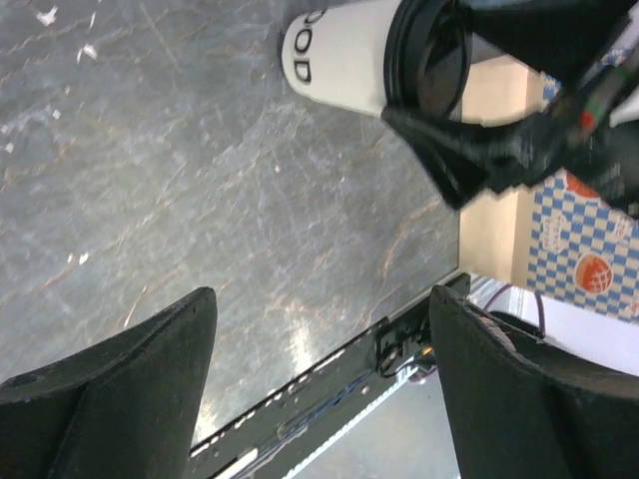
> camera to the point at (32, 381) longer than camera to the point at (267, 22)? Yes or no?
No
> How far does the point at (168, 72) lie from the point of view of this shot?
Around 0.288 m
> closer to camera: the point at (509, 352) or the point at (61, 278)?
The point at (509, 352)
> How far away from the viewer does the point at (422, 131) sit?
Around 0.248 m
